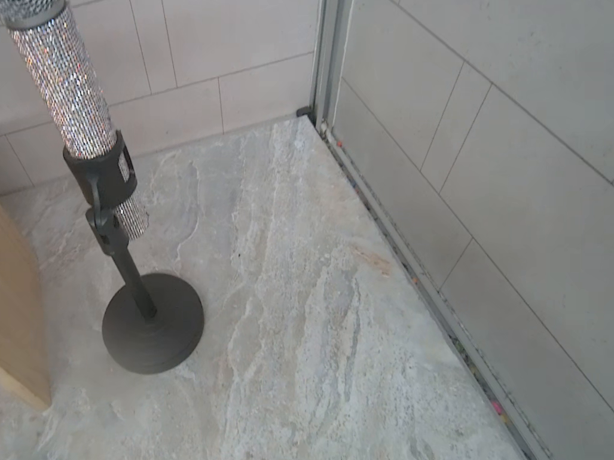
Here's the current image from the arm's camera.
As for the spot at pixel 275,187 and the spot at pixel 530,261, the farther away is the spot at pixel 275,187.
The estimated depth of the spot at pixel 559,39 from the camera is 12.8 inches.
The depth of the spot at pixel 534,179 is 14.4 inches.
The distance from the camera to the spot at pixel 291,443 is 14.2 inches.
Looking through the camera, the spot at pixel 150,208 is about 20.3 inches away.
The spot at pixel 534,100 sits 13.8 inches from the camera.
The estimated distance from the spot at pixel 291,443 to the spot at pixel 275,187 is 12.0 inches.
